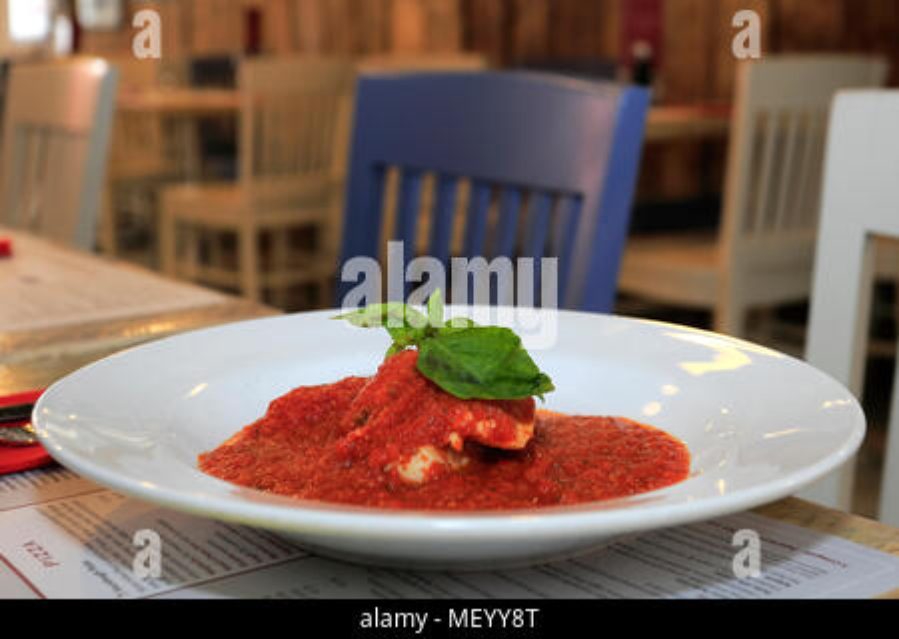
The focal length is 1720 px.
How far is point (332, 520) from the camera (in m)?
0.508
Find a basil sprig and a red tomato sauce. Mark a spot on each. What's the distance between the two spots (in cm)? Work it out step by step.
Basil sprig: pixel (458, 350), depth ≈ 57.2 cm
Red tomato sauce: pixel (472, 432), depth ≈ 56.8 cm
Difference in the image plane ≈ 2.7 cm
Depth difference = 57.2 − 56.8 = 0.4 cm
Distance = √(difference in the image plane² + depth difference²) = √(2.7² + 0.4²) = 2.7 cm
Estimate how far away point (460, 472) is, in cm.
57.9
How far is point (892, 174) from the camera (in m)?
0.858
